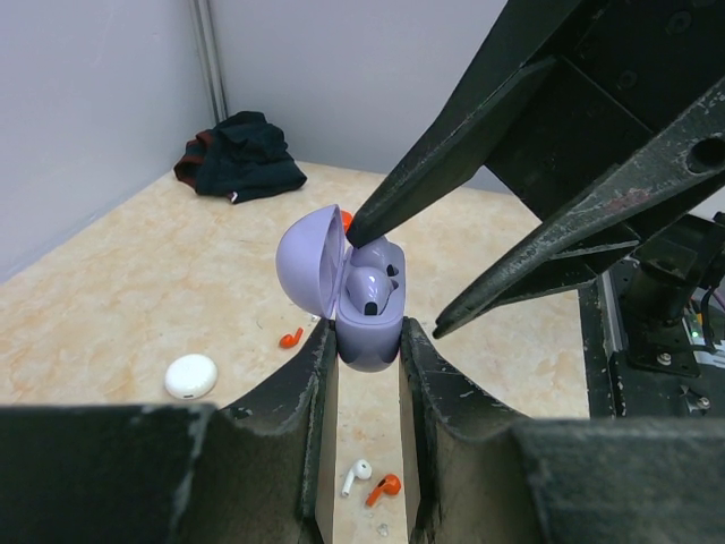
Input: How far is the spot at (598, 187) from the spot at (3, 362) (cm)?
Output: Best guess: 57.3 cm.
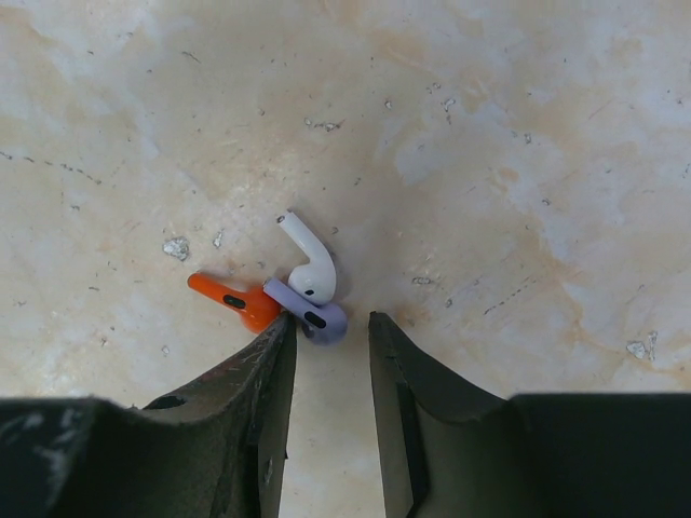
Input: How far is the spot at (550, 354) from the spot at (476, 285) (cm)?
Output: Best guess: 4.0 cm.
